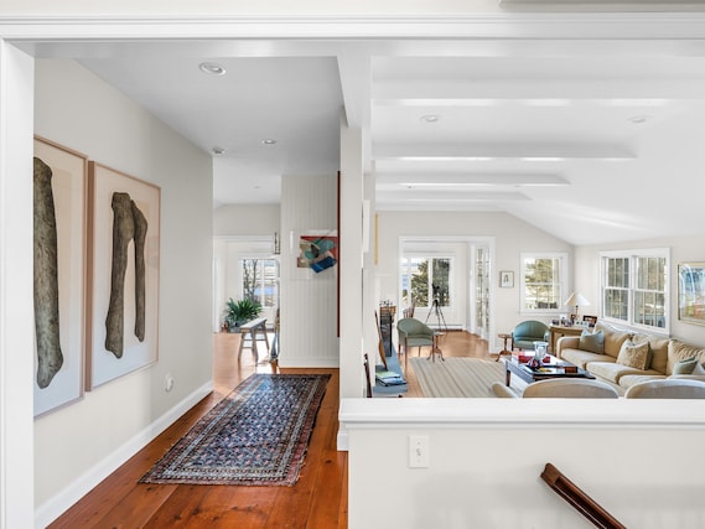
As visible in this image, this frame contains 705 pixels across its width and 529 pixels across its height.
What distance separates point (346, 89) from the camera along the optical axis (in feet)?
7.84

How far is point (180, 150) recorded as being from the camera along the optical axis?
12.8 ft

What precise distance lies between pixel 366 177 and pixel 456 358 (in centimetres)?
446

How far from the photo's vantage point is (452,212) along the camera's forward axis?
8674 millimetres

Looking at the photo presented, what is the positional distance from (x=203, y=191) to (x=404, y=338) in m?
4.88

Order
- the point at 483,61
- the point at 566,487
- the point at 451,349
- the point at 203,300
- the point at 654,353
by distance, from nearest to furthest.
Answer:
the point at 566,487 → the point at 483,61 → the point at 203,300 → the point at 654,353 → the point at 451,349

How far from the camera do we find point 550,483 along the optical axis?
4.54 ft

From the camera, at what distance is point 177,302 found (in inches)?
152

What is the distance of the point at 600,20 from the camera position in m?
1.32

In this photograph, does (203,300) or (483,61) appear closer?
(483,61)

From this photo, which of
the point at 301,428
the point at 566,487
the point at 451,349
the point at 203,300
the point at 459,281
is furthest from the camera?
the point at 459,281

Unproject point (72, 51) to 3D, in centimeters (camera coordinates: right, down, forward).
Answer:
(-91, -70, 149)

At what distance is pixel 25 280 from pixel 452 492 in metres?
1.56

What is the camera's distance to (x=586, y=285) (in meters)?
8.06

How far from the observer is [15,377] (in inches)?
56.2

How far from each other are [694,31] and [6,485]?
250 cm

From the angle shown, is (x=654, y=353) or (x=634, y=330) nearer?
(x=654, y=353)

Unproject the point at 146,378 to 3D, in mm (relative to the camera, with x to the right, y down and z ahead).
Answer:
(-1504, 835, 3315)

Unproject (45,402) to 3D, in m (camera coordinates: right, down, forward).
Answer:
(-1.51, 0.68, 2.24)

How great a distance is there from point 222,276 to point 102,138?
7.28 m

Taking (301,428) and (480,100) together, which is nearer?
(480,100)

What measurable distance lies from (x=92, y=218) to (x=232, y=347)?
17.0 feet

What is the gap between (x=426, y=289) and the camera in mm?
11606
